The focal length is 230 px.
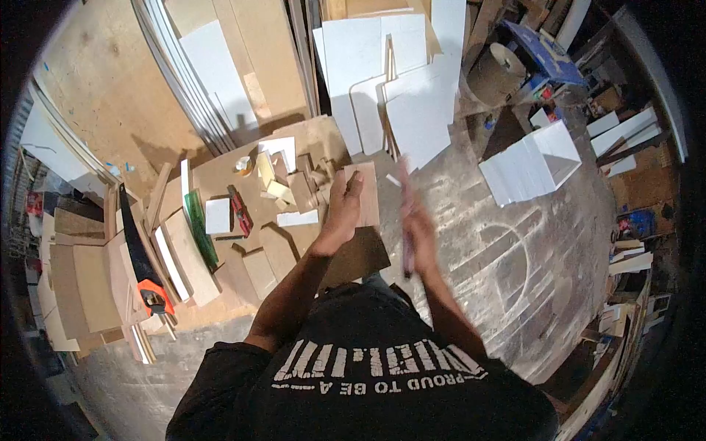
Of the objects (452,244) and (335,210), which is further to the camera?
(452,244)

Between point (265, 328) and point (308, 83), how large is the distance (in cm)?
127.7

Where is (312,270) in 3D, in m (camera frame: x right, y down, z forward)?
(-0.066, 0.098, 0.383)

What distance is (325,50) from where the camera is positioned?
0.900 metres

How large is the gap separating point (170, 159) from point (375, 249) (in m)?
1.282

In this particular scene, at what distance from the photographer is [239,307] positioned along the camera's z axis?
589mm

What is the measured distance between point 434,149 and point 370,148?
0.467 m

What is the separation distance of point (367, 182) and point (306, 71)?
1054 mm

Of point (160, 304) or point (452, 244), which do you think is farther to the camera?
point (452, 244)

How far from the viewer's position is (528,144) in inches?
40.35

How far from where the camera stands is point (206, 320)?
56.9cm

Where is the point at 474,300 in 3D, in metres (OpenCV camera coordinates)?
(0.956, 0.662, 1.462)

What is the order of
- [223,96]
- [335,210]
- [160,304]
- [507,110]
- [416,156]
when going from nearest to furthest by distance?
[335,210]
[160,304]
[223,96]
[416,156]
[507,110]

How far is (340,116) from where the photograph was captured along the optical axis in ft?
4.100

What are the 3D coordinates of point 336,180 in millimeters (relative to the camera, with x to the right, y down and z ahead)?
(-25, -66, 429)

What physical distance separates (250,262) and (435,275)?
20.24 inches

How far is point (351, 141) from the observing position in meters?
1.449

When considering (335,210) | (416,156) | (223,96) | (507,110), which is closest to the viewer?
(335,210)

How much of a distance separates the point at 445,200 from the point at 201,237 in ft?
4.930

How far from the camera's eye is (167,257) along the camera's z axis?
55.4cm

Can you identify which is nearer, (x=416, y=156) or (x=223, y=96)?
(x=223, y=96)

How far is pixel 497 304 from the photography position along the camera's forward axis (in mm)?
1441

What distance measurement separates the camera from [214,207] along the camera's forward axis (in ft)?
2.067
